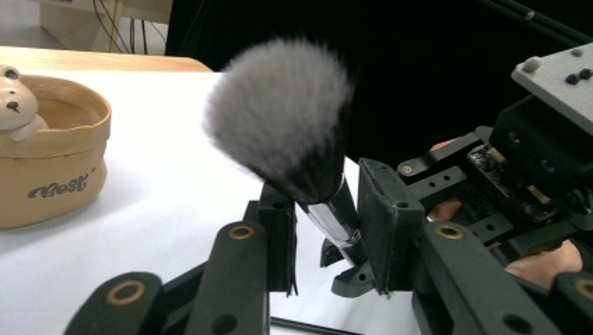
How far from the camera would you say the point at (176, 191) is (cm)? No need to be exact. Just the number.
29
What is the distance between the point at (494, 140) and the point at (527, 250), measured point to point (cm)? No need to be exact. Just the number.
6
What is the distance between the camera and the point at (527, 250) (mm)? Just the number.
139
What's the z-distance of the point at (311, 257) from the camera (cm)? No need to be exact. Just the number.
30
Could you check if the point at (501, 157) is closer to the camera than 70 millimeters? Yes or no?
no
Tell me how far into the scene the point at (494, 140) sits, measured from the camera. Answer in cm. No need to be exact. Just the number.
16
